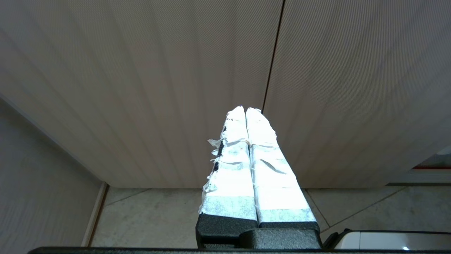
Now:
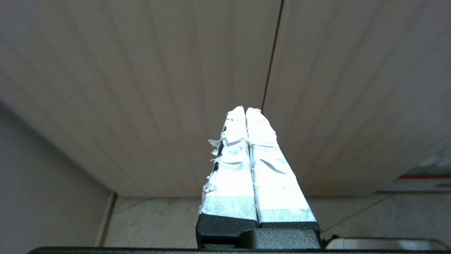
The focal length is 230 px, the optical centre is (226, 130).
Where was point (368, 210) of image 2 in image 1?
[380, 203]
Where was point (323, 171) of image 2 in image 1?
[334, 158]
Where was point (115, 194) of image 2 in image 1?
[106, 185]
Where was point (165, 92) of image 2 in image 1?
[154, 49]
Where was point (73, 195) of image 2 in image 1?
[58, 184]
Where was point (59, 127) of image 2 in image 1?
[34, 100]
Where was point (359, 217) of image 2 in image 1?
[371, 211]
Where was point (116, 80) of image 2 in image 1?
[94, 32]
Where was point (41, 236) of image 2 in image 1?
[17, 228]
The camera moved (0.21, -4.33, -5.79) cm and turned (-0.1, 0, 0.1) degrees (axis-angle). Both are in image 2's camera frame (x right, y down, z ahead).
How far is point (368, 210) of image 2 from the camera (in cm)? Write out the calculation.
Same point in image 1: (380, 203)
Lens distortion: small
With the camera's turn undone = (380, 203) rotated by (0.1, 0, -0.1) degrees = (380, 202)
Parallax in x = 380 - 368 = 12 px
Pixels from centre = 380 - 226 = 154 px
Depth = (focal length * move right - pixels from centre * move ahead) / parallax = (230 * 0.21 - 154 * (-5.79)) / 12 = (48.3 - (-891.66)) / 12 = 939.96 / 12 = 78.3 cm
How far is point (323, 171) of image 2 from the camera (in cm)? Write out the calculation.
Same point in image 1: (334, 158)
Lens distortion: small
With the camera's turn undone = (334, 158) rotated by (0.1, 0, -0.1) degrees = (334, 157)
Parallax in y = 157 - 171 = -14 px
Pixels from centre = 157 - 130 = 27 px
Depth = (focal length * move down - pixels from centre * move ahead) / parallax = (230 * (-4.33) - 27 * (-5.79)) / (-14) = (-995.9 - (-156.33)) / (-14) = -839.57 / (-14) = 60.0 cm
